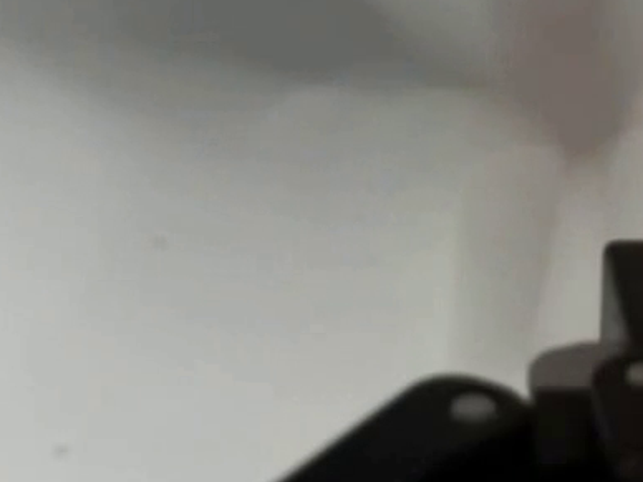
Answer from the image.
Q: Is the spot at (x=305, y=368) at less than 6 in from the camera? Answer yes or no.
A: No.
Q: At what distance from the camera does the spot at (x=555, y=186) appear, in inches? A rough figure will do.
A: Somewhere near 8 in.
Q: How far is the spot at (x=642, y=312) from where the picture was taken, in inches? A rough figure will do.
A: Maybe 6 in.
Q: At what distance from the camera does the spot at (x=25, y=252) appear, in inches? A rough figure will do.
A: 8 in.
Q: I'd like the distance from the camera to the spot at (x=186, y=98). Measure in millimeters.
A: Roughly 188 mm from the viewpoint.
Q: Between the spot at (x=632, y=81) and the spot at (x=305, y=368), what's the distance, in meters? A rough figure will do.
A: roughly 0.08 m
